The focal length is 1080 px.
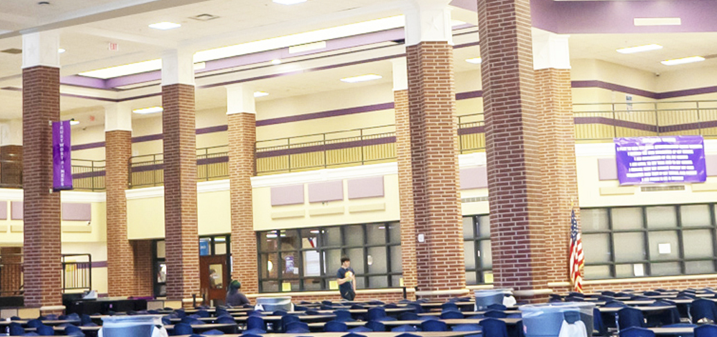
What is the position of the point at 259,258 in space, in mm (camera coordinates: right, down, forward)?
(-2386, 2173, 25963)

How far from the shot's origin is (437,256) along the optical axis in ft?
58.3

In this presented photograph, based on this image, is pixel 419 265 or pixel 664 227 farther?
pixel 664 227

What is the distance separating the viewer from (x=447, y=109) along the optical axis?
18.4 meters

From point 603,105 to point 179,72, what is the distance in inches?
372

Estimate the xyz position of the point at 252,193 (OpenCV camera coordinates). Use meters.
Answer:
(-2.52, 0.61, 25.64)

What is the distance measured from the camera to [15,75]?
23.3m

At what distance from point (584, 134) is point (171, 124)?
8.59 meters

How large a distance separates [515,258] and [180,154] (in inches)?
355

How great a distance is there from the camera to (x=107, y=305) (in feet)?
67.6

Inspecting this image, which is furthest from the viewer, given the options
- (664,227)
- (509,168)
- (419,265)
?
(664,227)

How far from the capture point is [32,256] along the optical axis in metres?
18.6

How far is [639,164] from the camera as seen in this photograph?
2172cm

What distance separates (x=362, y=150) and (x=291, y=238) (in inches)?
106

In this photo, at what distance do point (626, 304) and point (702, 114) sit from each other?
14.1 meters

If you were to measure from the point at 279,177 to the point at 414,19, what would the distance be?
7.67 meters

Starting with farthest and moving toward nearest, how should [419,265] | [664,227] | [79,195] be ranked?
1. [79,195]
2. [664,227]
3. [419,265]

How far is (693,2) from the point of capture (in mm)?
21189

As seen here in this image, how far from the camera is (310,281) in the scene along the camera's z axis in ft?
82.6

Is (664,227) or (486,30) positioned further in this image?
(664,227)

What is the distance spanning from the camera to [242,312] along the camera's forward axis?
624 inches

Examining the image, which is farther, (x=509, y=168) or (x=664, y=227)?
(x=664, y=227)

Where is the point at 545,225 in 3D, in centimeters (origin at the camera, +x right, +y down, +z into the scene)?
(259, 78, 1485)
